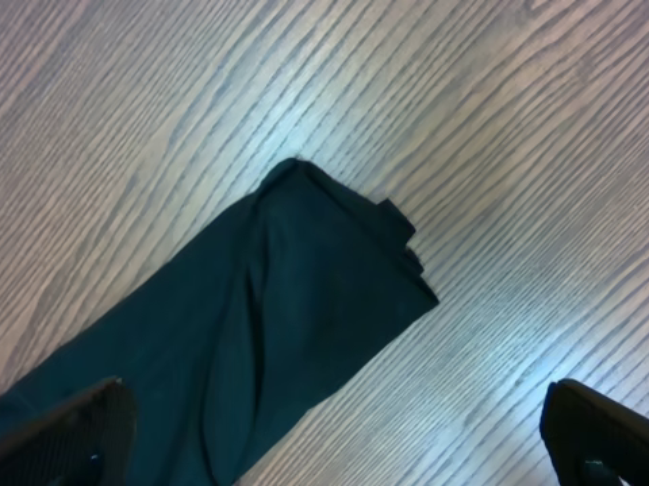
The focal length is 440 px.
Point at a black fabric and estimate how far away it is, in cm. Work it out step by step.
Position in the image: (292, 289)
Opposite edges: (139, 289), (270, 446)
Size in the image = sqrt((270 - 139)^2 + (446 - 289)^2) = 204 px
Physical size: about 14.7 cm
Distance from the camera = focal length * physical size / size in the image = 440 * 14.7 / 204 = 31.7 cm
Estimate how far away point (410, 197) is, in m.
0.286
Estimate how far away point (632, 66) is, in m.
0.264
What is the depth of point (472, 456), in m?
0.315
